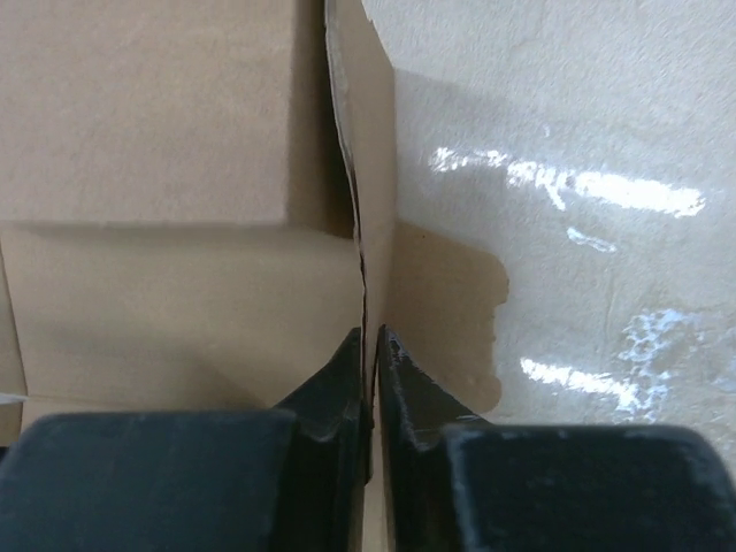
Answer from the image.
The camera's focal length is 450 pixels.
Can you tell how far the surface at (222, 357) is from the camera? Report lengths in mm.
193
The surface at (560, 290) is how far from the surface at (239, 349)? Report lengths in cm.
12.9
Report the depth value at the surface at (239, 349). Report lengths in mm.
190
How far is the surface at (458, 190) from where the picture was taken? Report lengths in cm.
16.3
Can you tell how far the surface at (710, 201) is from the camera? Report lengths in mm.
148
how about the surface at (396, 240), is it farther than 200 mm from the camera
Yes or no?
No.
